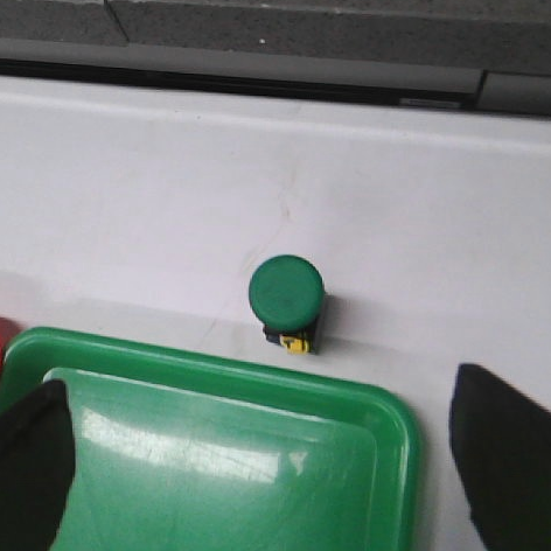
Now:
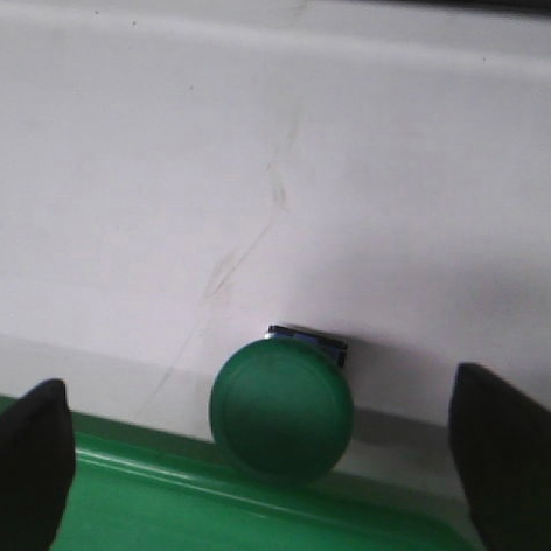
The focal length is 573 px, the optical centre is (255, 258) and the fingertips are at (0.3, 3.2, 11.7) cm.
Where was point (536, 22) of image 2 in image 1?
[435, 115]
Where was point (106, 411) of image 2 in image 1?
[174, 346]
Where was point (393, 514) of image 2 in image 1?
[355, 381]
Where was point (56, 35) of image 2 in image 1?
[150, 125]
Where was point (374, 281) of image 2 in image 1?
[346, 262]
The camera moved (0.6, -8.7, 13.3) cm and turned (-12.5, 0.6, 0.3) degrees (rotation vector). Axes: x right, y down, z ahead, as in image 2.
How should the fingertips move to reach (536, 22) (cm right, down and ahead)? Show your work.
In image 1: (435, 115)
Lens distortion: small
Corrected for the turn = (435, 115) rotated by (12.5, -0.6, -0.3) degrees = (442, -28)
Parallax in x = 442 - 536 = -94 px
Pixels from centre = 442 - 255 = 187 px
Depth = (focal length * move right - pixels from centre * move ahead) / parallax = (573 * 0.6 - 187 * 13.3) / (-94) = (343.8 - 2487.1) / (-94) = -2143.3 / (-94) = 22.8 cm
Right of the camera ~ 11.1 cm
Down from the camera ~ -9.3 cm
From the fingertips = (right, down, depth) - fingertips = (11.1, -9.3, 22.8) - (0.3, 3.2, 11.7) = (10.8, -12.5, 11.1) cm
Between the fingers? no
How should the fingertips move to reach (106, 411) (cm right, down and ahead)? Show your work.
In image 1: (174, 346)
Lens distortion: small
Corrected for the turn = (174, 346) rotated by (12.5, -0.6, -0.3) degrees = (169, 221)
Parallax in y = 221 - 411 = -190 px
Pixels from centre = 221 - 258 = -37 px
Depth = (focal length * move down - pixels from centre * move ahead) / parallax = (573 * (-8.7) - (-37) * 13.3) / (-190) = (-4985.1 - (-492.1)) / (-190) = -4493 / (-190) = 23.6 cm
Right of the camera = (x - centre x) * depth / focal length = (106 - 255) * 23.6 / 573 = -6.1 cm
Down from the camera = (y - centre y) * depth / focal length = (411 - 258) * 23.6 / 573 = 6.3 cm
From the fingertips = (right, down, depth) - fingertips = (-6.1, 6.3, 23.6) - (0.3, 3.2, 11.7) = (-6.4, 3.1, 11.9) cm
Between the fingers? no
